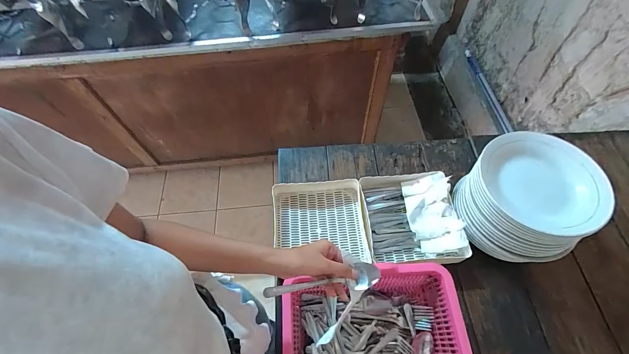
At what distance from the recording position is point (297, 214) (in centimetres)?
75.0

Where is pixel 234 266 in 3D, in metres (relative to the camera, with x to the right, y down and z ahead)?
(-0.116, 0.129, 0.418)

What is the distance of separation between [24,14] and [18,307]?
4.108 ft

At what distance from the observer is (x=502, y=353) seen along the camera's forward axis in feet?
1.846

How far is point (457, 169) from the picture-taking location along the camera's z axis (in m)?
0.788

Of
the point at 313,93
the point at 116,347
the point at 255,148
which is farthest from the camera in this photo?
the point at 255,148

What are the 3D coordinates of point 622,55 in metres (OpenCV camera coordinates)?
(0.990, -0.390, 0.929)

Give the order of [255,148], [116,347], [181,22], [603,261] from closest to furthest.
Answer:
[116,347] < [603,261] < [181,22] < [255,148]

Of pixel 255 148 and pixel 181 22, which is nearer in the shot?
pixel 181 22

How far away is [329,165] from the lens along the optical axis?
0.791 m

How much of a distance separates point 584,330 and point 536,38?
1.257 m

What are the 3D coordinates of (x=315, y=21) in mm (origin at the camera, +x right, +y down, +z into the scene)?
(4, -550, 1023)

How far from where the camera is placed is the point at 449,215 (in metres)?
0.660

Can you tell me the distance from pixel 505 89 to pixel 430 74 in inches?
19.75

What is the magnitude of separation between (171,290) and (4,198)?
12.0 cm

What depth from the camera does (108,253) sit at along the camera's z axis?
0.672 ft

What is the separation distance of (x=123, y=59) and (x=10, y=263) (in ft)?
3.272

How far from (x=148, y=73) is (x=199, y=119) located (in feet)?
0.804

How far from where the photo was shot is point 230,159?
1449mm

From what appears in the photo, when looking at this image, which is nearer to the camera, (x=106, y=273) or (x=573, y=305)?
(x=106, y=273)

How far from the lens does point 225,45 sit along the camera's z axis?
3.011 ft

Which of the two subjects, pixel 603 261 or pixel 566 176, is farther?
pixel 603 261

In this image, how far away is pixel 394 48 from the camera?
102.1 centimetres
